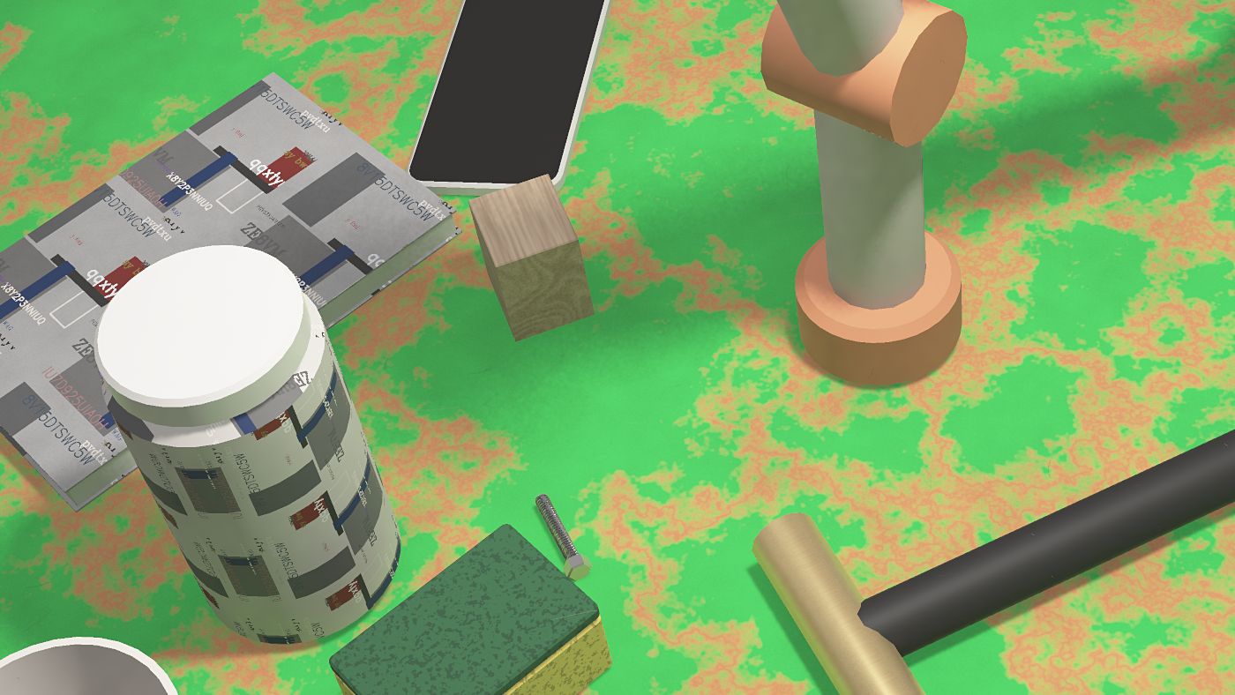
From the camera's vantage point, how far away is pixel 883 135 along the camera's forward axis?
29.34 inches

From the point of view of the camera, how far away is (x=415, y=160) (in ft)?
3.186

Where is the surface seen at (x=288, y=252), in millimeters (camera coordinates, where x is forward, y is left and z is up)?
(933, 149, 43)

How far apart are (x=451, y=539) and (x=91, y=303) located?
0.712 feet

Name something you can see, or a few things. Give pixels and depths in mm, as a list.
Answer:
- jar [249,442]: 714 mm
- block [532,257]: 865 mm

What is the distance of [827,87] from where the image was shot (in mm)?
744

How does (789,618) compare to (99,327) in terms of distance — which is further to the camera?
(789,618)

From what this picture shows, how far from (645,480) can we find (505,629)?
0.112 meters

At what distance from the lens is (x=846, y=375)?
853mm

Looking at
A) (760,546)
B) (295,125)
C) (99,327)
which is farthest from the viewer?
(295,125)

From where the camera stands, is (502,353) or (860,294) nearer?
(860,294)

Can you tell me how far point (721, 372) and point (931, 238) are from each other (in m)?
0.104

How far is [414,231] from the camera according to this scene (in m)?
0.931

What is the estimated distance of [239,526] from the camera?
2.448ft

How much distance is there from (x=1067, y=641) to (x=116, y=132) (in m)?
0.536

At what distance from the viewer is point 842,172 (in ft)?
2.569

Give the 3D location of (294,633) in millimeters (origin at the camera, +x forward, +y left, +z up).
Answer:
(800, 125, -111)

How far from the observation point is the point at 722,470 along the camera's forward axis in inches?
33.04
